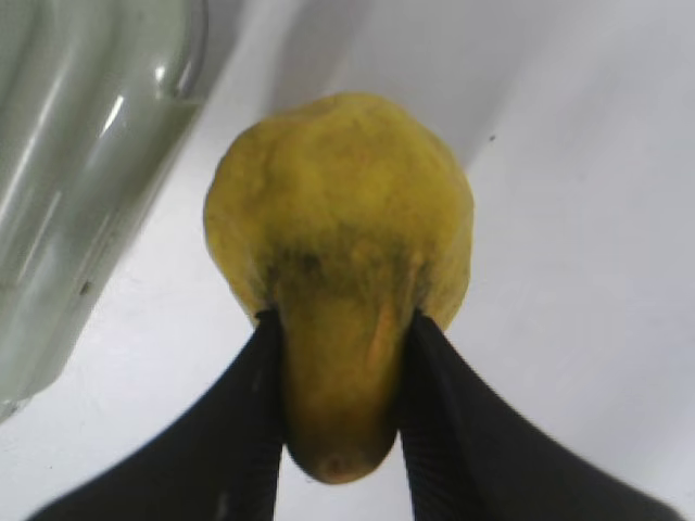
Where along the depth axis is the spot at pixel x=620, y=419, counting from the camera (mm)? Just the number. 228
How far from the camera would you say the spot at pixel x=437, y=471 is (mm)? Just the number. 83
What's the depth of the spot at pixel x=283, y=490 in this frame (mm)? Just the number. 223
Along the viewing direction, how far away is the spot at pixel x=70, y=125 (mm)? Just the number. 146
How much distance separates the camera from the spot at pixel x=510, y=61 (mm)? Just the number. 161
